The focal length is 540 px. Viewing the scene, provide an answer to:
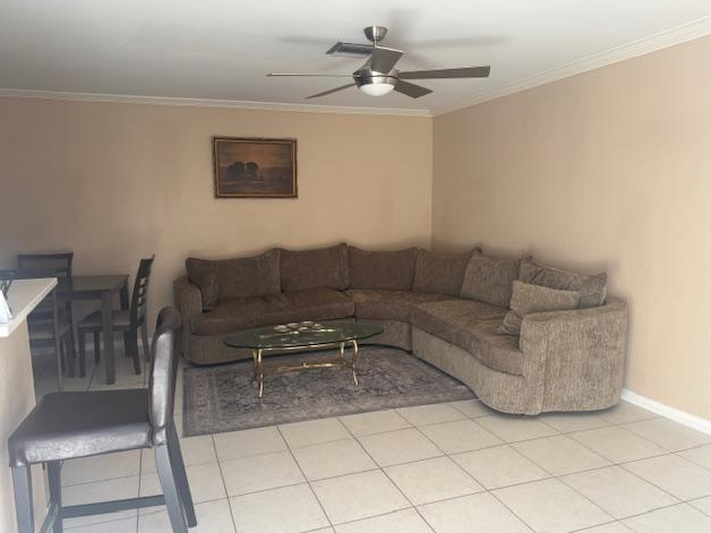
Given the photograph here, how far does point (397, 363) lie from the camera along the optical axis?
4557 mm

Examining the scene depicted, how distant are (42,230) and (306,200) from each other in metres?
2.49

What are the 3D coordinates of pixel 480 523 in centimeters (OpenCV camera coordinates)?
(55, 112, 234)

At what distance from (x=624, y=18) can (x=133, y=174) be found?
13.7 ft

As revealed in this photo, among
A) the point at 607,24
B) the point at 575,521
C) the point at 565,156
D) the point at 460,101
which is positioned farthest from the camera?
the point at 460,101

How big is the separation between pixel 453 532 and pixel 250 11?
2.66 metres

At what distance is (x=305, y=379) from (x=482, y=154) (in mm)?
2786

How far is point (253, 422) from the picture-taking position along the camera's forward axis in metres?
3.40

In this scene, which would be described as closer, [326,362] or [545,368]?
[545,368]

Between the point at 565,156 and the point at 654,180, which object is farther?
the point at 565,156

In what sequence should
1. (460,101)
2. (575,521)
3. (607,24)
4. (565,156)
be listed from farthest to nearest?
1. (460,101)
2. (565,156)
3. (607,24)
4. (575,521)

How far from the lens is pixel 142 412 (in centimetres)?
189

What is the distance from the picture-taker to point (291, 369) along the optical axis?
3.96 metres

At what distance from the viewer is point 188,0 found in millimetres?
2577

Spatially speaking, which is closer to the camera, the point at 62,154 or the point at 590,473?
the point at 590,473

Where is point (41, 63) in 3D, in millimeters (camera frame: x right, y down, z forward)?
(-2188, -1411, 3734)

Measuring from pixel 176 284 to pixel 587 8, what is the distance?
3.87m

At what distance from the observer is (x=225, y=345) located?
4.12 metres

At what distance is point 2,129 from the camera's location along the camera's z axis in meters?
4.67

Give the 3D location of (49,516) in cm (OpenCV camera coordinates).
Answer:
(-119, 97, 208)

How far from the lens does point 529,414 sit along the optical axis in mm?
3388

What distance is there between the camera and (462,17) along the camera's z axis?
287 cm

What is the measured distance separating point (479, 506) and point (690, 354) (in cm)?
177
